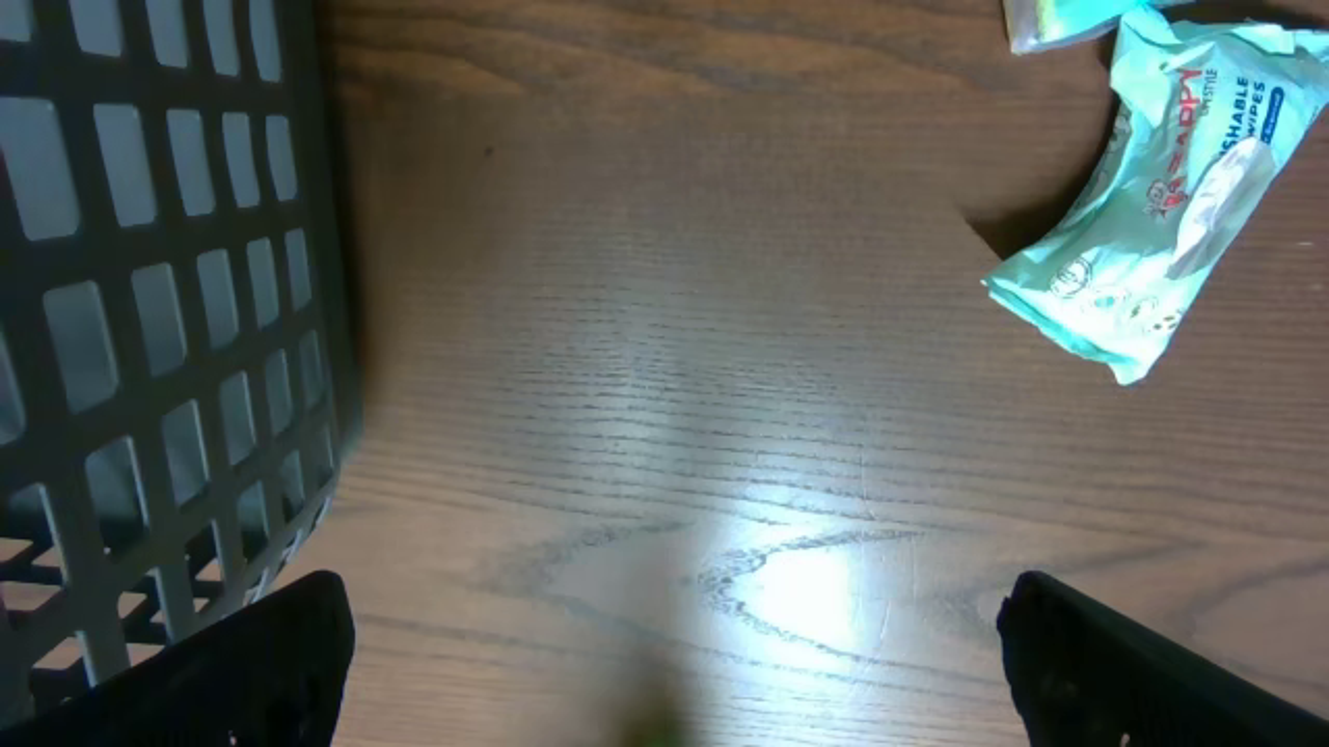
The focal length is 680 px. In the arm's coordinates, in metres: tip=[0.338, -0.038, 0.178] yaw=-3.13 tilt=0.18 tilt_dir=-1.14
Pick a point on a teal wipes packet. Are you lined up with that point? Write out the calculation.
Teal wipes packet: pixel (1219, 86)
Going straight down, the gripper lands at: (702, 323)
Error right in the image ≈ 0.152 m
Error up in the image ≈ 0.086 m
Image right, in the arm's axes = (cos(yaw), sin(yaw)) = (cos(-3.13), sin(-3.13)) = (-1.000, -0.012)
Image up, in the arm's axes = (-sin(yaw), cos(yaw)) = (0.012, -1.000)
Move = error right × image right + error up × image up = 0.152 × (-1.000, -0.012) + 0.086 × (0.012, -1.000) = (-0.151, -0.088) m
New position = tip + move = (0.338, -0.038) + (-0.151, -0.088) = (0.187, -0.126) m
Length of the move = √((-0.151)² + (-0.088)²) = 0.175 m
Lined up (within 0.02 m)? 0.175 ≥ 0.02, so no
